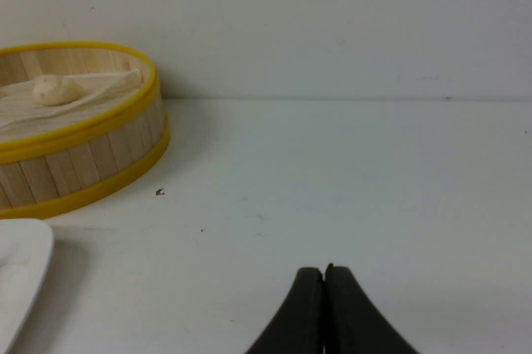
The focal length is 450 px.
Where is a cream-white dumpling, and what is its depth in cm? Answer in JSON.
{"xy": [56, 90], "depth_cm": 50.1}
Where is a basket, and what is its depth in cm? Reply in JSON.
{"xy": [82, 157], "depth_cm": 38.2}
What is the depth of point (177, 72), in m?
0.568
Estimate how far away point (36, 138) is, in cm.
35.4
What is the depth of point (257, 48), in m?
0.547
